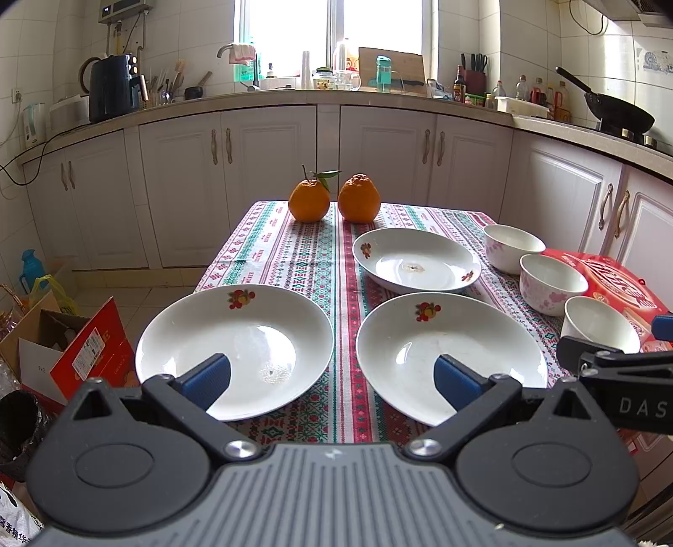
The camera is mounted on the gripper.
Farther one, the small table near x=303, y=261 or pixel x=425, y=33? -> pixel x=425, y=33
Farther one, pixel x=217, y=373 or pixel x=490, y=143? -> pixel x=490, y=143
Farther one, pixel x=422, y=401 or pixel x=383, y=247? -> pixel x=383, y=247
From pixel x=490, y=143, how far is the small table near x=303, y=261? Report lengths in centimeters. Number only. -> 111.2
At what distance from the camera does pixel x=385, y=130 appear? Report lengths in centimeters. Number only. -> 109.3
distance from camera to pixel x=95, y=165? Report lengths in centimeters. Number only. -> 103.8
